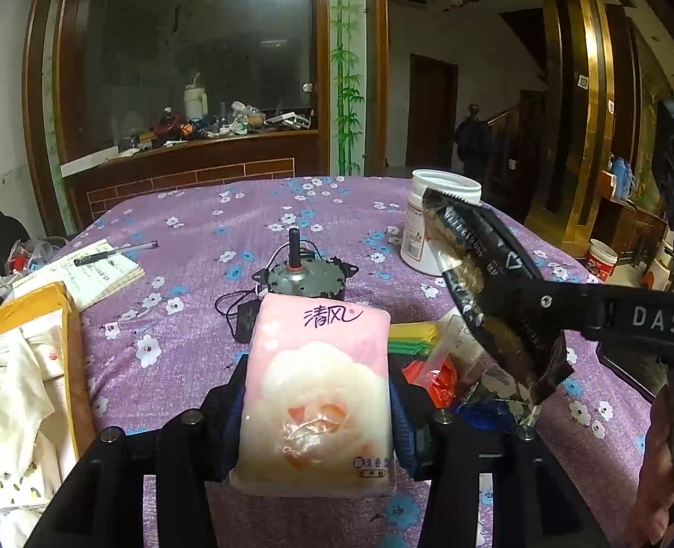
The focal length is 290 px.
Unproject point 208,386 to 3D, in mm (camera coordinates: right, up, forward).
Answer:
(-91, -80, 181)

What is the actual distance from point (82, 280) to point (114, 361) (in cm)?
18.7

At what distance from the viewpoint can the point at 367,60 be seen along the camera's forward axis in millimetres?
1062

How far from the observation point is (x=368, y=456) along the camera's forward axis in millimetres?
77

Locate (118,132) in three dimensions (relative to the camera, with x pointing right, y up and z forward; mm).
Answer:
(-1035, 704, 980)

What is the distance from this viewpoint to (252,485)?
68mm

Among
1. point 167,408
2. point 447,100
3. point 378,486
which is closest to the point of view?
point 378,486

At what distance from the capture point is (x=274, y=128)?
106.2 centimetres

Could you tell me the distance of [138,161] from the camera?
914 millimetres

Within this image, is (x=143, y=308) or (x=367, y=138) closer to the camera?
(x=143, y=308)

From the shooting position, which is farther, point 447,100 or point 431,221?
point 447,100

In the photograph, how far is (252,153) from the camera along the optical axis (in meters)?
1.040

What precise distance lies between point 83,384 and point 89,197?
1.307 meters

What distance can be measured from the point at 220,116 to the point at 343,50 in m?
0.624

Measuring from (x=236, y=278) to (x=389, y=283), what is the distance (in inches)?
6.34

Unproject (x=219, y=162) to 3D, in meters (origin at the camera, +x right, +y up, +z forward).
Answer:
(-0.452, 0.445, 1.015)

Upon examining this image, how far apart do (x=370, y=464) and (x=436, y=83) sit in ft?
16.722

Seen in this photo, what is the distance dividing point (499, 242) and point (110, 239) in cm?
52.3

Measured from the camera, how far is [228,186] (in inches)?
21.99

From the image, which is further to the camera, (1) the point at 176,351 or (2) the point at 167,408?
(1) the point at 176,351

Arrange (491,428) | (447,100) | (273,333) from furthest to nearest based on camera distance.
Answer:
(447,100)
(491,428)
(273,333)

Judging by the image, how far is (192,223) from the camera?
0.427 metres

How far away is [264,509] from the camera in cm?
11.1
